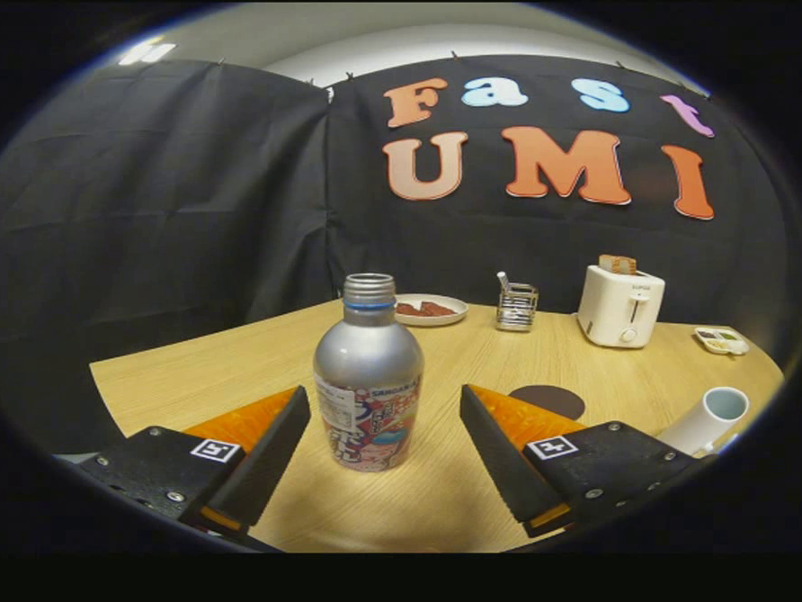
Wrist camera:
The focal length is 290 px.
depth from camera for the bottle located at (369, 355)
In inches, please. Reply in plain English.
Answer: The range from the camera to the bottle located at (369, 355) is 6.4 inches.
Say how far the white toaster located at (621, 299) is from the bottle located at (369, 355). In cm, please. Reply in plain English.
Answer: The estimated distance from the bottle located at (369, 355) to the white toaster located at (621, 299) is 52.4 centimetres.
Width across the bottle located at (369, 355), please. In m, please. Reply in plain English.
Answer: The bottle located at (369, 355) is roughly 0.066 metres across.
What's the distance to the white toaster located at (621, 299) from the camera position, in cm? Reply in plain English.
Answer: Seen from the camera, the white toaster located at (621, 299) lies at a depth of 40.6 centimetres.
